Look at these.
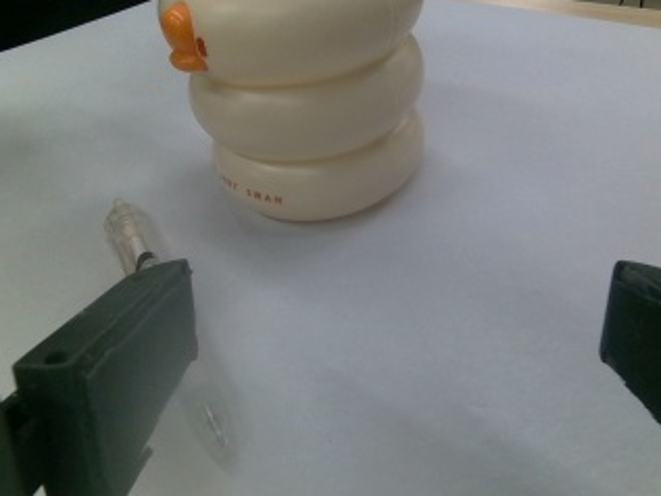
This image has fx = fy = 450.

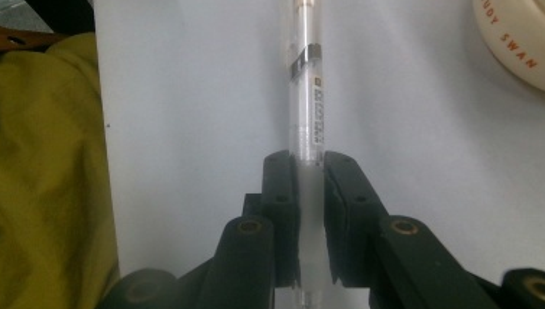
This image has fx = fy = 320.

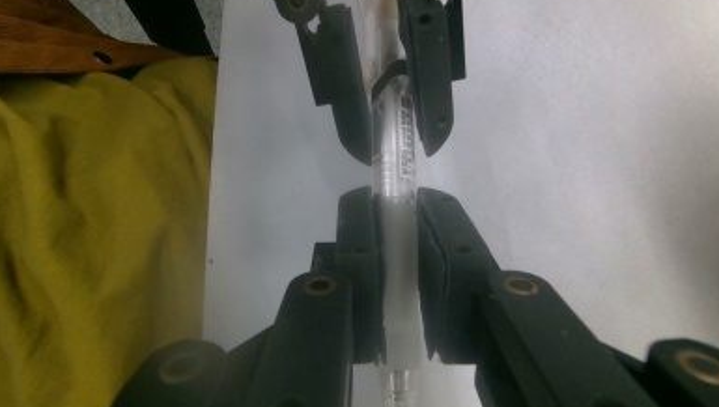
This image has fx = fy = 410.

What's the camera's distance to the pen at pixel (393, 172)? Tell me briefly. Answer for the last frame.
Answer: 3.4 inches, roughly.
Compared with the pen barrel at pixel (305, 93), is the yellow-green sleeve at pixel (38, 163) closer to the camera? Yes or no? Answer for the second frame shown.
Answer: no
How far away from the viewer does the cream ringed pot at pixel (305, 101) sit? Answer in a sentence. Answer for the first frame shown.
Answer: The camera is 6.4 inches from the cream ringed pot at pixel (305, 101).
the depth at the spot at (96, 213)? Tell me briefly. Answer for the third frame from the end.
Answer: 9.4 inches or so.
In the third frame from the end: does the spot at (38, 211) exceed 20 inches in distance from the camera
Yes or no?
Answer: no
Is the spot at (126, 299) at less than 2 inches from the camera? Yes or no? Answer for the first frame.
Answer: no
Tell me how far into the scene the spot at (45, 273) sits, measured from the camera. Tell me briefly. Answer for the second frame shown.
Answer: Depth: 8.3 inches.
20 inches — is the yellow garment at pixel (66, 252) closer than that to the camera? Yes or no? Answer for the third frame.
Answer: yes
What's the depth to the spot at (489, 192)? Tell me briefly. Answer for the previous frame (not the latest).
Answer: Maybe 5.2 inches.
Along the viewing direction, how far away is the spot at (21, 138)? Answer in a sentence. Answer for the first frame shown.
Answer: It's about 12.3 inches away.
